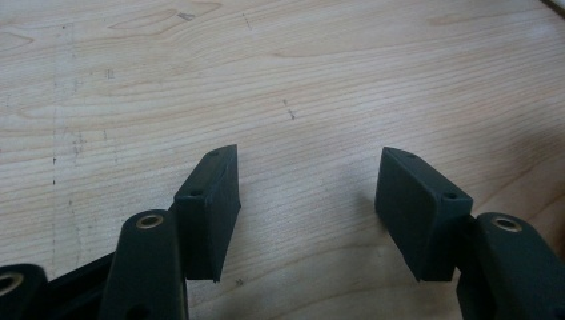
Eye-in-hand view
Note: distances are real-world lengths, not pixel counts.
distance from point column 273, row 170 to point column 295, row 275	4.0 centimeters
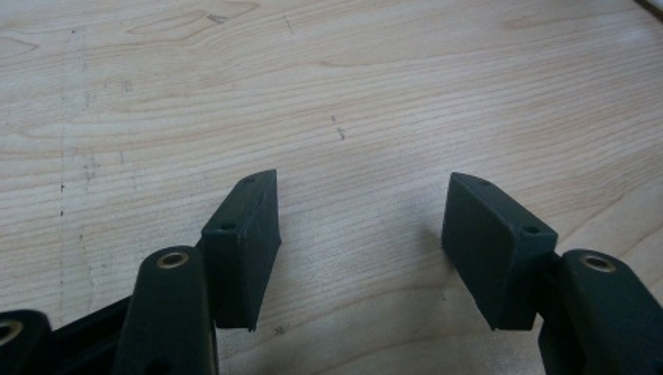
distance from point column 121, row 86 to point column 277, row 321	11.5 centimeters
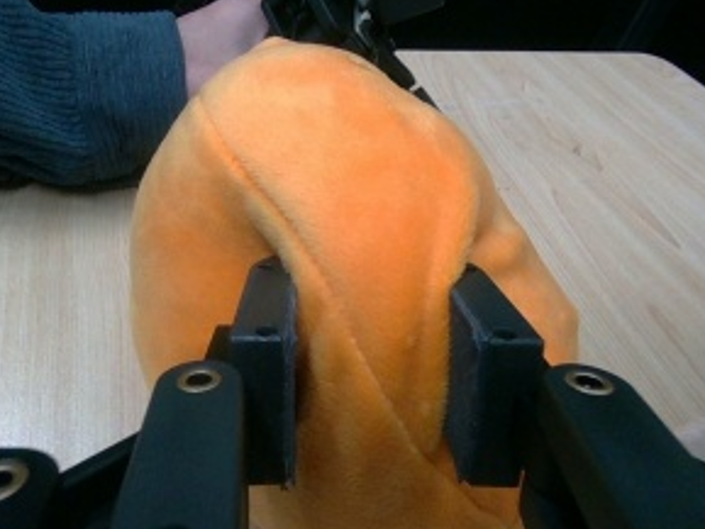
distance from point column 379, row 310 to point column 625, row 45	143.0 centimeters
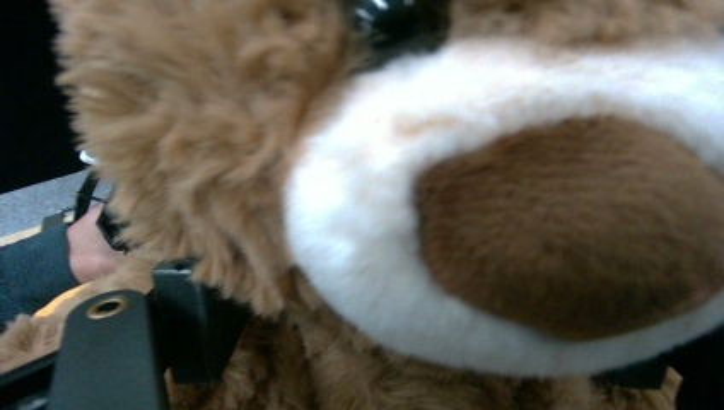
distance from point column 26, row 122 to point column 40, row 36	25.3 centimeters
